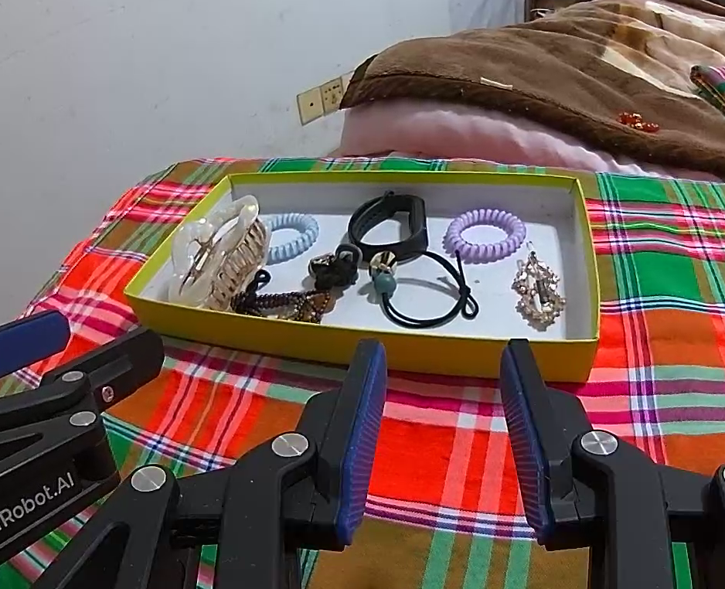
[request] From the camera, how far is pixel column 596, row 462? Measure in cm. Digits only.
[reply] 7.1
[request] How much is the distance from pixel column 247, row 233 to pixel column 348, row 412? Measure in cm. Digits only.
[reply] 22.1
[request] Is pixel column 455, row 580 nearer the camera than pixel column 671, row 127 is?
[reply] yep
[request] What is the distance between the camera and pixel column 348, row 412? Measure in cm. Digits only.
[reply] 9.4
